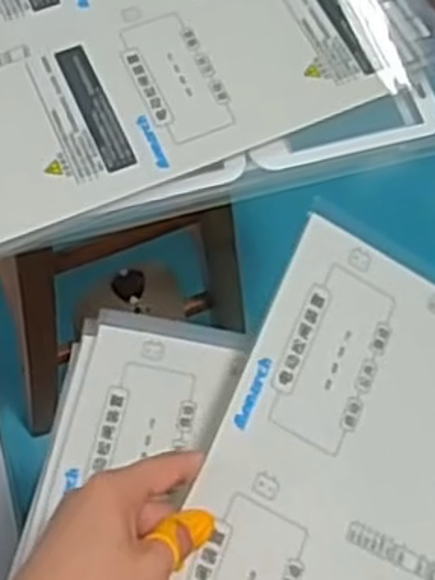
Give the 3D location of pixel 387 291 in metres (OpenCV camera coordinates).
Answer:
(0.097, 0.000, 0.555)

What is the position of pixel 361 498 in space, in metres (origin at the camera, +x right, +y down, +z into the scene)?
(0.075, 0.109, 0.522)

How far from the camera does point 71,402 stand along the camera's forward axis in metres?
0.569

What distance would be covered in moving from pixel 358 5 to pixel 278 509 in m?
0.352

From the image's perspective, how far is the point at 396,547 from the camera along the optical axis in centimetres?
51.7

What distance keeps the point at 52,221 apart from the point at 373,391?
21.6 centimetres

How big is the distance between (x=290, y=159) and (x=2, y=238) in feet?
0.634

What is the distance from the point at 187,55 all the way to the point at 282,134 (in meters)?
0.086

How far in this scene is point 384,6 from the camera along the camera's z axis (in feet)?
2.151

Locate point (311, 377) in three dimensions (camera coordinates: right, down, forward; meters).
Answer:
(0.051, 0.047, 0.530)

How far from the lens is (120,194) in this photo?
591 mm

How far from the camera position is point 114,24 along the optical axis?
0.629 m

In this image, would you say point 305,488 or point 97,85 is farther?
point 97,85

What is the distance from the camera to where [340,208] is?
1.411 meters

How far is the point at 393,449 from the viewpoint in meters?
0.535

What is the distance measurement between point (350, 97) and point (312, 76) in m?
0.029

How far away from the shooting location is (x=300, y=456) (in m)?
0.518

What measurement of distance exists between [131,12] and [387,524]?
0.365 m

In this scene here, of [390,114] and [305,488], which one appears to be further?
[390,114]

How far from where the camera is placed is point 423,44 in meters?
0.652

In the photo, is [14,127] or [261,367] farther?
[14,127]
